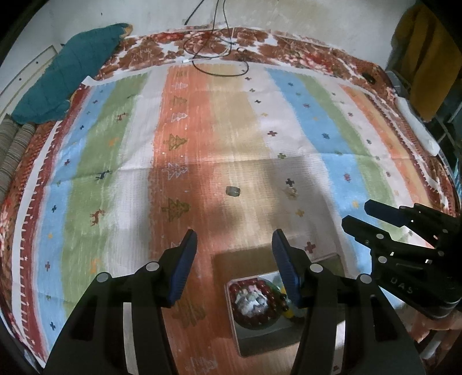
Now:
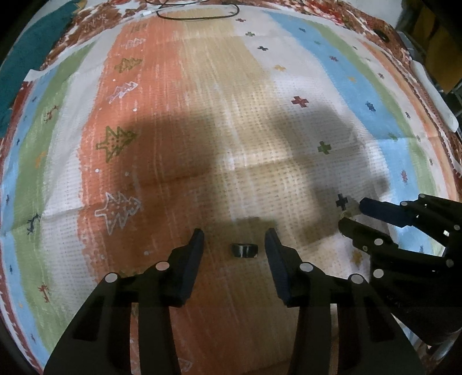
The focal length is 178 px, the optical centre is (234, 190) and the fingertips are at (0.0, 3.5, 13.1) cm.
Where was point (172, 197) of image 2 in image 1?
[203, 168]
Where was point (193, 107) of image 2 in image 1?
[216, 132]
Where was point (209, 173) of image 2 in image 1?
[222, 162]
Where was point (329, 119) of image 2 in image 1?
[288, 142]
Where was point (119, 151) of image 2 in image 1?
[177, 146]
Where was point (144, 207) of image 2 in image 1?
[189, 171]
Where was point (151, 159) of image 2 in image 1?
[195, 152]
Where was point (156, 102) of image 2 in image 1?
[197, 126]
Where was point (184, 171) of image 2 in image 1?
[210, 159]
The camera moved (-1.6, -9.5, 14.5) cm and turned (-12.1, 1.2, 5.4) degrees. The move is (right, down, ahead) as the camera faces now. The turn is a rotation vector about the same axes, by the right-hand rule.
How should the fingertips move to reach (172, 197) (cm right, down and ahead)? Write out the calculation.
In image 1: (203, 168)
Lens distortion: small
Corrected for the turn = (203, 168) rotated by (12.1, -1.2, -5.4) degrees = (194, 132)
Parallax in y = 132 − 197 = -65 px
Pixels from centre = 132 − 190 = -58 px
Depth = (focal length × move down − pixels from centre × move ahead) ÷ parallax = (178 × (-9.5) − (-58) × 14.5) ÷ (-65) = (-1691 − (-841)) ÷ (-65) = -850 ÷ (-65) = 13.1 cm
Right of the camera ≈ -4.7 cm
Down from the camera ≈ 0.6 cm
From the fingertips = (right, down, depth) − fingertips = (-4.7, 0.6, 13.1) − (0.0, 3.5, 13.1) = (-4.7, -2.9, 0.0) cm
If I closed now, would that point be between the fingertips? no
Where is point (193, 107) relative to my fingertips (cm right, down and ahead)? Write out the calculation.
In image 1: (216, 132)
Lens distortion: too large to triangulate
Depth ≈ 15.0 cm
Right of the camera ≈ -3.8 cm
Down from the camera ≈ -7.7 cm
From the fingertips = (right, down, depth) − fingertips = (-3.8, -7.7, 15.0) − (0.0, 3.5, 13.1) = (-3.8, -11.2, 1.9) cm
If I closed now, would that point be between the fingertips? no
